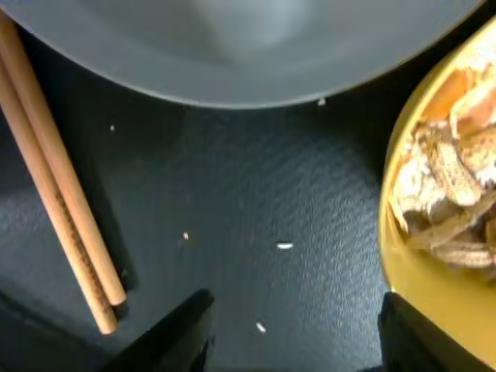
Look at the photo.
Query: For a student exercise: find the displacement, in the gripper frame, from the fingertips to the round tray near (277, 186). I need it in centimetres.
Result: left 0.8 centimetres, then up 1.3 centimetres, then forward 5.3 centimetres
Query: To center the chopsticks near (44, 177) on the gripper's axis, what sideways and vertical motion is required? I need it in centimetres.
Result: left 10.2 centimetres, then up 1.8 centimetres
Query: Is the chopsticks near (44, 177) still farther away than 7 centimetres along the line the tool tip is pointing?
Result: no
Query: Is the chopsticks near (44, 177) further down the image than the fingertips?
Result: no
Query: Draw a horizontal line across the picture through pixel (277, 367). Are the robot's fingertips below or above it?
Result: above
